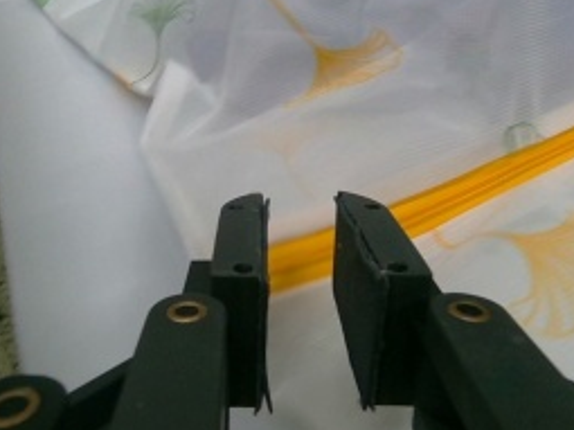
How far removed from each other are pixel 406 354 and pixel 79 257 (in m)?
0.135

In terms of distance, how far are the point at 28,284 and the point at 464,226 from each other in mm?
156

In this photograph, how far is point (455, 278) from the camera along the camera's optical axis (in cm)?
15.9

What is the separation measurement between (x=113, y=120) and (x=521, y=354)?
0.711 ft

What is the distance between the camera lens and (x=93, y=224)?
7.42 inches

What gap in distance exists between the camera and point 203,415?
0.051 metres

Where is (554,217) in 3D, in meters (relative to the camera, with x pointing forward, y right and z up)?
(0.178, 0.093, -0.001)

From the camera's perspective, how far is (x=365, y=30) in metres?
0.214

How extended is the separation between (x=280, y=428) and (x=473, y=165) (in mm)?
118

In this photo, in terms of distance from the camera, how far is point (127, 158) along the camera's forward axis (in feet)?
0.706

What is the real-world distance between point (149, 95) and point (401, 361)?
0.202 metres

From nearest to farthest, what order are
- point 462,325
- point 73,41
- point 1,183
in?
1. point 462,325
2. point 1,183
3. point 73,41

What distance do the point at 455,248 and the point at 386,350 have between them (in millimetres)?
97

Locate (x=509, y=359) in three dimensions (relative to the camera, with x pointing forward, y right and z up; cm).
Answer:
(6.3, 2.7, -1.8)

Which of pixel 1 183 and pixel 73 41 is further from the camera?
pixel 73 41

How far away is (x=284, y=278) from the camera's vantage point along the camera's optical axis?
16.2 cm

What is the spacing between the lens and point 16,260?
0.580 feet

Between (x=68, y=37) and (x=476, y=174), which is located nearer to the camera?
(x=476, y=174)

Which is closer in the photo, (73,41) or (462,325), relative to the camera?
(462,325)

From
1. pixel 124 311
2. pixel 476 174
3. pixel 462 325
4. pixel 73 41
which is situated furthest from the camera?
pixel 73 41

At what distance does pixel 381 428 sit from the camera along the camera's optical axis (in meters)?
0.132

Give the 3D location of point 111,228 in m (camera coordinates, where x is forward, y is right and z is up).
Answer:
(0.186, -0.069, -0.005)

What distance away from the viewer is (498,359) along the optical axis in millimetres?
63
